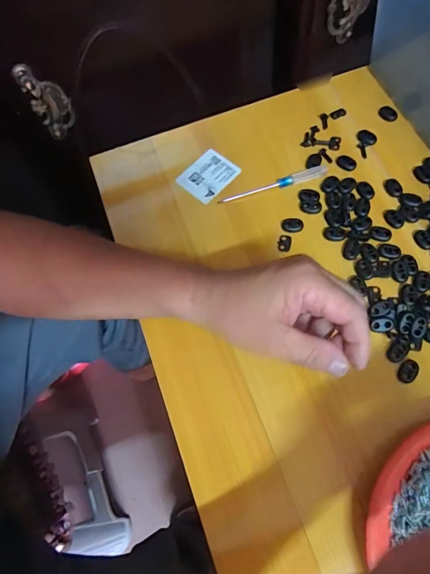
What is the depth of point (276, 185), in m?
0.394
